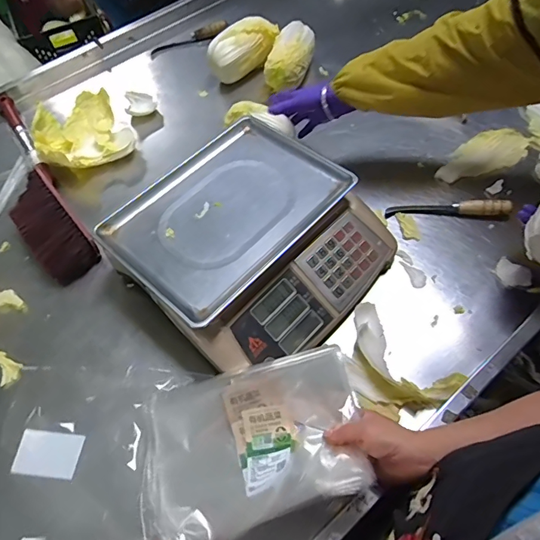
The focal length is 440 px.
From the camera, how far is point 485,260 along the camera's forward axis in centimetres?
69.9

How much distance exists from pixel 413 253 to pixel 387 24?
66.7 cm

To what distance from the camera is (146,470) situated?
540 millimetres

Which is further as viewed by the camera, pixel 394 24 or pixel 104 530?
pixel 394 24

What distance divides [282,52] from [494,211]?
1.640 feet

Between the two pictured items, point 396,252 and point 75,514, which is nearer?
point 75,514

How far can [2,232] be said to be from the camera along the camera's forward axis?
796mm

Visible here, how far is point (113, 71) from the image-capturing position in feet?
3.543

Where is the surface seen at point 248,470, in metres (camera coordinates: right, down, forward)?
(-0.025, 0.231, 0.506)

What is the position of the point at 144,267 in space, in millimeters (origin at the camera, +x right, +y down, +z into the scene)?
(-172, -3, 601)

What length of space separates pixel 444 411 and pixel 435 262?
0.249 metres

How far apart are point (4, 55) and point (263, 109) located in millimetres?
1794

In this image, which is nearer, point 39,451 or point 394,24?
point 39,451

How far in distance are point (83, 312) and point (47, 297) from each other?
0.240 ft

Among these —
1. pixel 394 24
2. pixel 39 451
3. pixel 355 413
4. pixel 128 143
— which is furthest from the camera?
pixel 394 24

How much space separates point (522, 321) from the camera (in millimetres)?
635

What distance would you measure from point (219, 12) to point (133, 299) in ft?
2.669

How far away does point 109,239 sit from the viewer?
2.081 feet

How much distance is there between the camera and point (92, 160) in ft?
2.749

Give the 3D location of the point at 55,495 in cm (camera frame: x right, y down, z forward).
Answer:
(-27.3, 28.6, 55.9)

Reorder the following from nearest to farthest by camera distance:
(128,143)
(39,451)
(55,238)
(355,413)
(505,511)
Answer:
(505,511), (355,413), (39,451), (55,238), (128,143)

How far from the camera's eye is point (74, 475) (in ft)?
1.867

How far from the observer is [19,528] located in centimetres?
54.3
